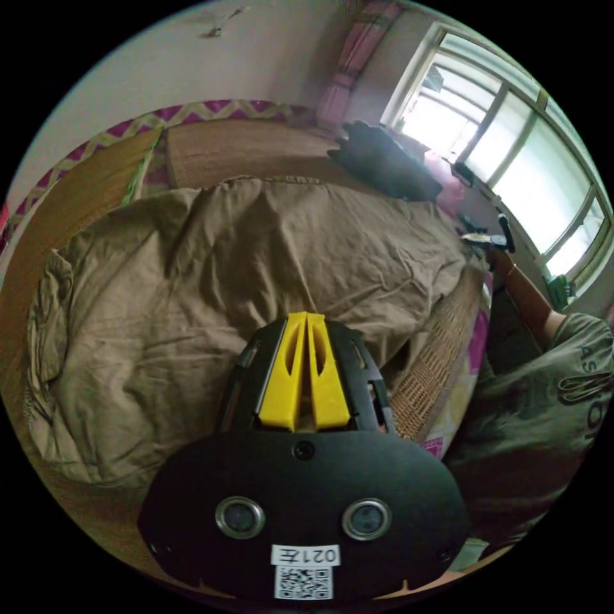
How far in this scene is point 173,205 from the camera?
19.0cm

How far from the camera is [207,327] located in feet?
0.537

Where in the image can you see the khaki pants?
(243, 268)

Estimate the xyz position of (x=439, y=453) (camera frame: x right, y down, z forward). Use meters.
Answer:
(0.232, 0.256, 0.215)

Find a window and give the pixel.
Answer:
(511, 147)

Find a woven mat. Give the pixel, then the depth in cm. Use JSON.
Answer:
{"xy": [441, 358], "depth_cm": 27.5}

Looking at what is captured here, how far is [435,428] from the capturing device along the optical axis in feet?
0.751

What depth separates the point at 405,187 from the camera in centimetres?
55.0

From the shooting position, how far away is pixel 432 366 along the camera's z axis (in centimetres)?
25.9

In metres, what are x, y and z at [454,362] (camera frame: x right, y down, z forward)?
(0.282, 0.102, 0.283)

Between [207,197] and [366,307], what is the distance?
0.296m

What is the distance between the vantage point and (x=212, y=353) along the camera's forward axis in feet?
0.487

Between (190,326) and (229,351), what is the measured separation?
50 mm

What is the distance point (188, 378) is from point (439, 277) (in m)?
0.505

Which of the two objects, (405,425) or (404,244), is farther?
(404,244)

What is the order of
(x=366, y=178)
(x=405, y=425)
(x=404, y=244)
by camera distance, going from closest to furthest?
1. (x=405, y=425)
2. (x=404, y=244)
3. (x=366, y=178)

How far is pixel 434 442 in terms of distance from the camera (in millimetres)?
220

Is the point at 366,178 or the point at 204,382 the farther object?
the point at 366,178

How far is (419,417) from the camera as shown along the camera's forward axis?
8.47 inches

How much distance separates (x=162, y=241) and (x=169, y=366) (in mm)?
177
